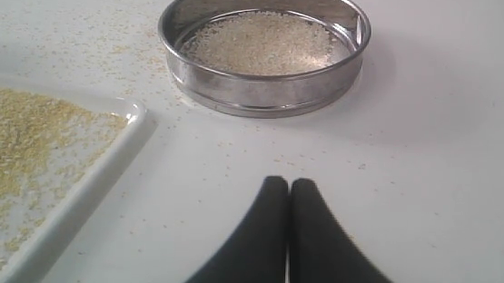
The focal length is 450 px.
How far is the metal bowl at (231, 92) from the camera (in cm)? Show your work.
Real size ≈ 17.9 cm
Edges: (166, 48), (364, 48)
Apparent size = 364 − 166 = 198 px
Distance from the camera = focal length × real size / apparent size = 450 × 17.9 / 198 = 40.7 cm
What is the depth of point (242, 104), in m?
0.387
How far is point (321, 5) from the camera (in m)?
0.520
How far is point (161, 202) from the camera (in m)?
0.316
